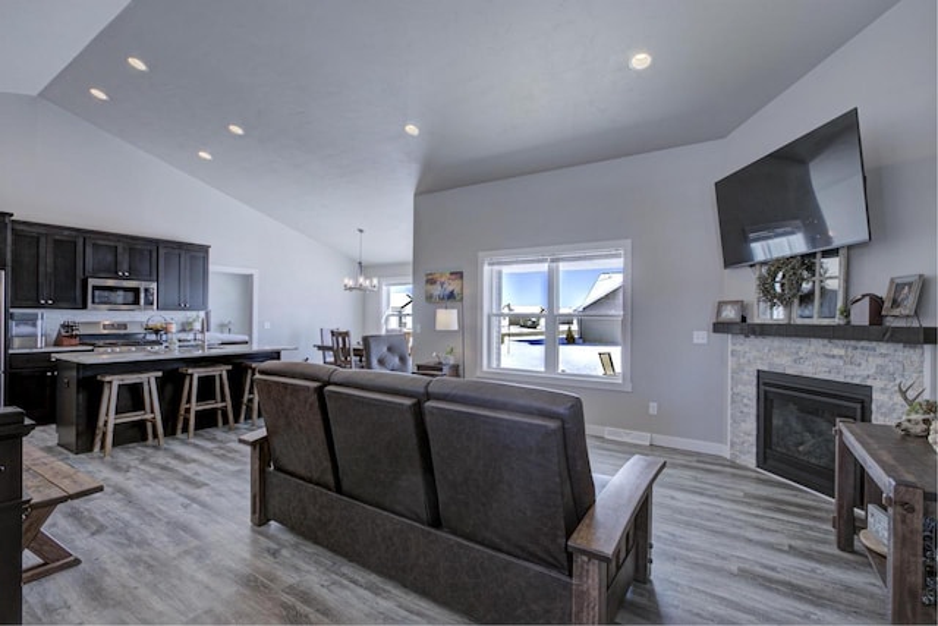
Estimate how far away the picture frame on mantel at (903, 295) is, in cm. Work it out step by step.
Endpoints: (903, 275), (903, 317)
Physical size ≈ 24.9 cm
Size in pixels = 317 − 275 = 42 px
Focal length ≈ 450 px
Depth = focal length × physical size / size in pixels = 450 × 24.9 / 42 = 266.8 cm
